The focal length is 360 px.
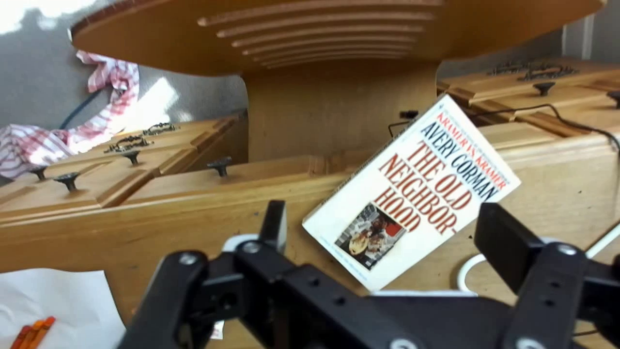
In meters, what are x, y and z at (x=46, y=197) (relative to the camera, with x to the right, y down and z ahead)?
(-0.356, 0.028, 0.478)

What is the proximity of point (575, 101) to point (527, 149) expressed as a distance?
9.46 inches

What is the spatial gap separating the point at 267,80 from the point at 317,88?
9.5 cm

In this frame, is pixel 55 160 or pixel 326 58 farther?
pixel 55 160

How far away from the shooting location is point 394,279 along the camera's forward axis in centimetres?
36.3

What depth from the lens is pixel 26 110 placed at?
3.661 ft

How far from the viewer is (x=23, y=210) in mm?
432

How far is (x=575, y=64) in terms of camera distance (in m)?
0.805

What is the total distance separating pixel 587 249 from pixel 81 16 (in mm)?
1261

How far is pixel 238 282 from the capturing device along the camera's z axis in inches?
4.39

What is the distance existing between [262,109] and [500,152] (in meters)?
0.447

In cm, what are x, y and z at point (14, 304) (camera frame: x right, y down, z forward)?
(-34.6, 15.0, 41.4)

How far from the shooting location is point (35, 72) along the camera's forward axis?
107.5cm

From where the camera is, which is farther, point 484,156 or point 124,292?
point 124,292

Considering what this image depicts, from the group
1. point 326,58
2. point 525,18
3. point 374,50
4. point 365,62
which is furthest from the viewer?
point 365,62

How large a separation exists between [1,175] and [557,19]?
149.3cm

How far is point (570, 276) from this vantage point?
0.094 metres

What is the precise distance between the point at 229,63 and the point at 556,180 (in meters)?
0.394

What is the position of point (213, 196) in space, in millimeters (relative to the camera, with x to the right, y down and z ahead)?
(-102, 21, 369)

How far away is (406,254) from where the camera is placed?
0.352 m

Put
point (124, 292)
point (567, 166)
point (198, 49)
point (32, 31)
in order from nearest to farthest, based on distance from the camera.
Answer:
point (567, 166) < point (198, 49) < point (124, 292) < point (32, 31)

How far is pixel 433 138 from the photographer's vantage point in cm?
31.3
